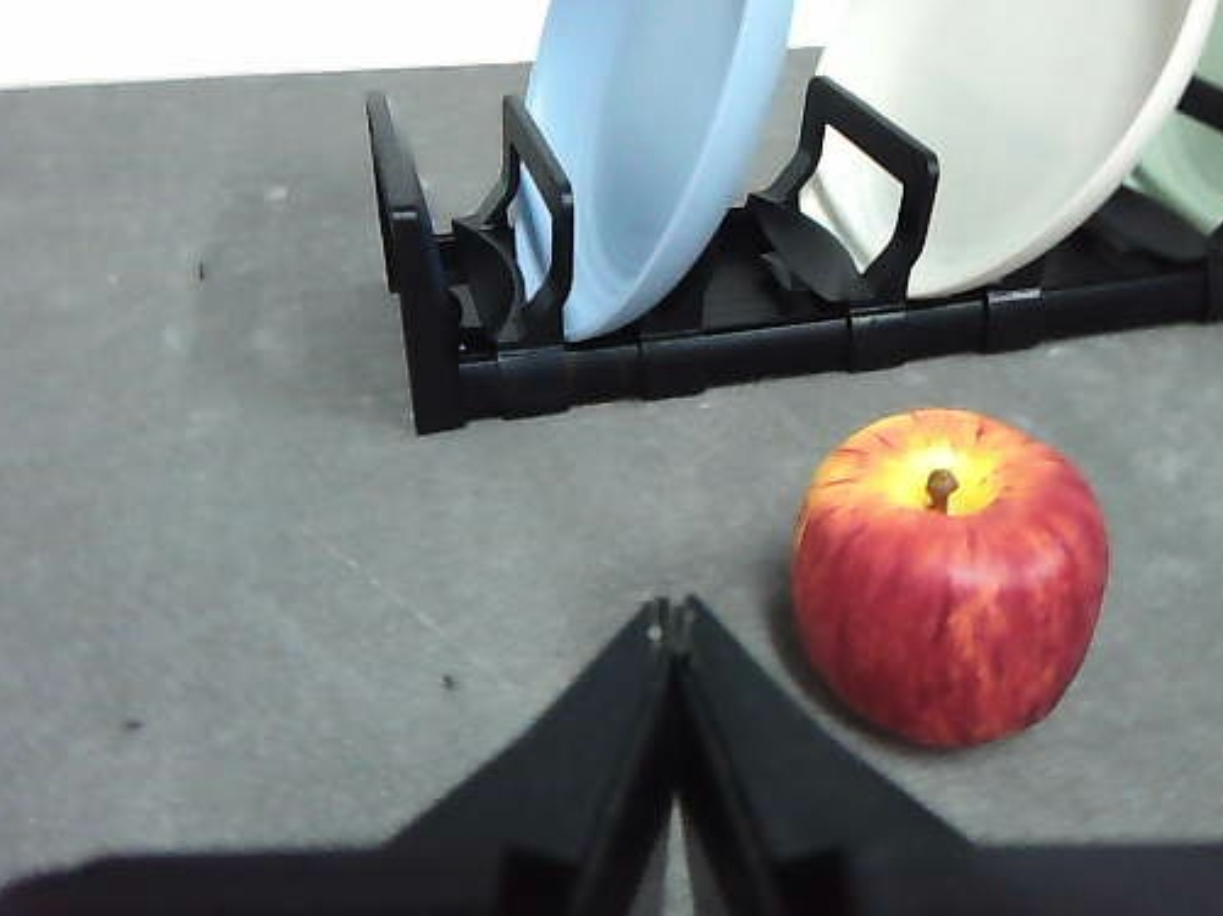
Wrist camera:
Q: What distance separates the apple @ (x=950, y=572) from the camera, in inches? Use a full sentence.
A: Looking through the camera, the apple @ (x=950, y=572) is about 9.2 inches away.
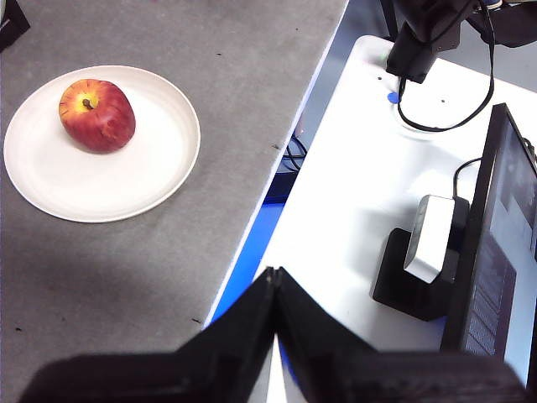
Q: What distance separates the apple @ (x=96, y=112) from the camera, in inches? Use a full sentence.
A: Looking through the camera, the apple @ (x=96, y=112) is about 15.9 inches away.
